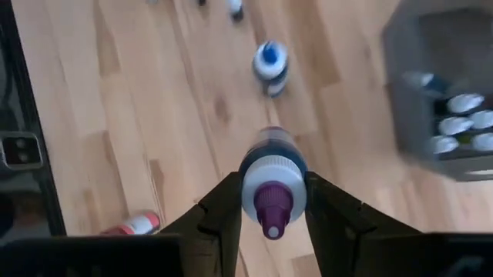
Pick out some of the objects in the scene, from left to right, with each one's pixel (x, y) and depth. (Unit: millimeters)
- black electronic device: [25, 166], 305 mm
- red bottle: [147, 222], 296 mm
- bottle with blue cap: [270, 63], 215 mm
- white capped bottle: [434, 85], 275 mm
- white capped bottle: [440, 145], 254 mm
- white capped bottle: [451, 125], 253 mm
- gray bin: [451, 40], 292 mm
- white capped bottle: [462, 102], 254 mm

